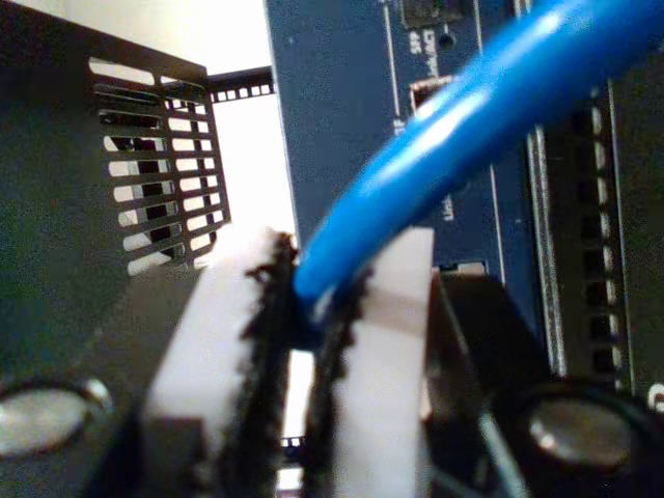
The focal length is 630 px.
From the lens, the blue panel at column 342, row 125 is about 12.3 centimeters away.
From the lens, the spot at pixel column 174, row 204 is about 45.5 centimeters away.
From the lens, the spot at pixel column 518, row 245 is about 12.2 centimeters away.
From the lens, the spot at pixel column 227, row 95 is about 83.0 centimeters away.
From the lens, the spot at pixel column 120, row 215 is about 37.3 centimeters away.
